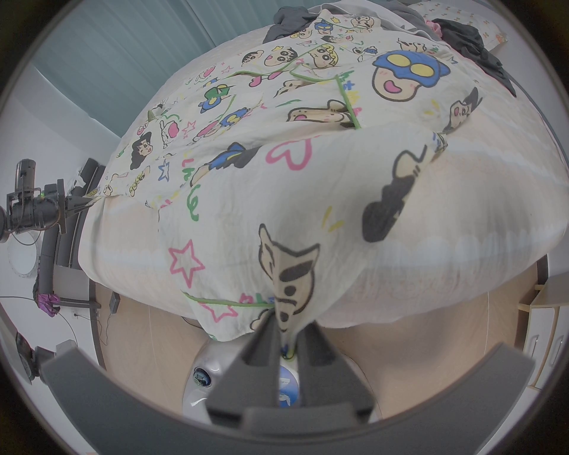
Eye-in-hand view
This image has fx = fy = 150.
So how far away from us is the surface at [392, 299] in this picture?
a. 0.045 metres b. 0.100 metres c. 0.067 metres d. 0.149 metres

c.

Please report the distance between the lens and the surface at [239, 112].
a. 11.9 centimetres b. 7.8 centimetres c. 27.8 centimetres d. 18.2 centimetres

a.

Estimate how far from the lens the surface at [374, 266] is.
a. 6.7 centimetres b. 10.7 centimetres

a.

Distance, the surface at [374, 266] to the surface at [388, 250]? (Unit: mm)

10 millimetres

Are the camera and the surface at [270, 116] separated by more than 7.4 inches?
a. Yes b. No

b.

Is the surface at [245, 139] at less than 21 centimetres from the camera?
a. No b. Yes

b.

